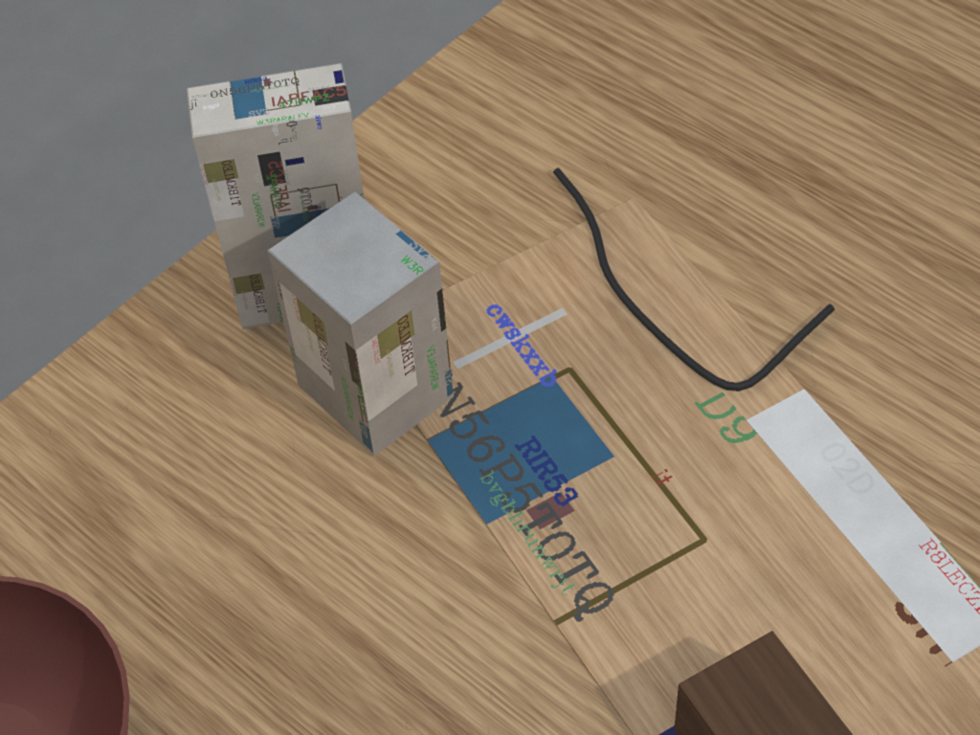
Pixel <630, 530> to the box at <272, 168>, how far, in centimetres? 28.9
Pixel <358, 388> to pixel <623, 398>, how far, in centimetres? 16.9
Pixel <17, 141> to pixel <890, 46>, how far, in centimetres? 163.9
Pixel <753, 675> to pixel <195, 180>, how far, in centimetres? 173.9
If I'm looking through this camera, how far away is pixel <890, 46>, in centimetres? 119.5
Is the box at <272, 168> nearer to the point the photo was taken from than pixel <195, 180>? Reply YES or NO. YES
